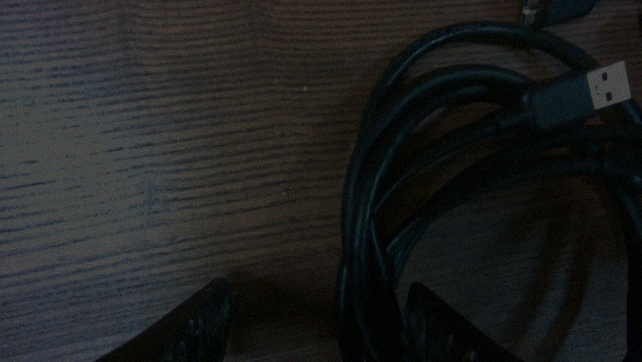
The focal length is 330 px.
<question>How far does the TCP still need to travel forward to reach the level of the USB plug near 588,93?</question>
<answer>about 2.7 cm</answer>
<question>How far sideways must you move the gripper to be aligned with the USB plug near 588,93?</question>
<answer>right by 8.0 cm</answer>
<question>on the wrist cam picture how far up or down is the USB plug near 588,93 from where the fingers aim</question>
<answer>up by 5.4 cm</answer>
